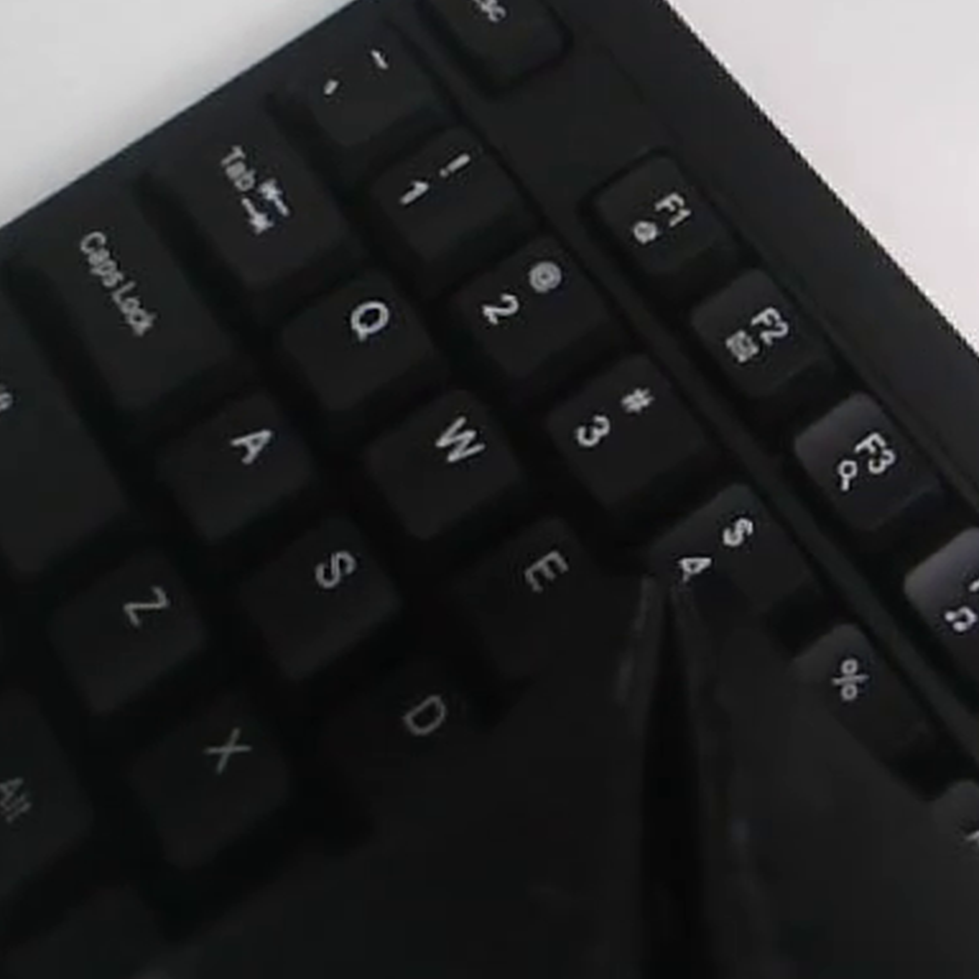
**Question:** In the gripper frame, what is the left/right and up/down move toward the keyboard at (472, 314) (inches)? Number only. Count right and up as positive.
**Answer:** -0.8, 1.2

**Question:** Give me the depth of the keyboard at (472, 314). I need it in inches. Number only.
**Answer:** 5.8

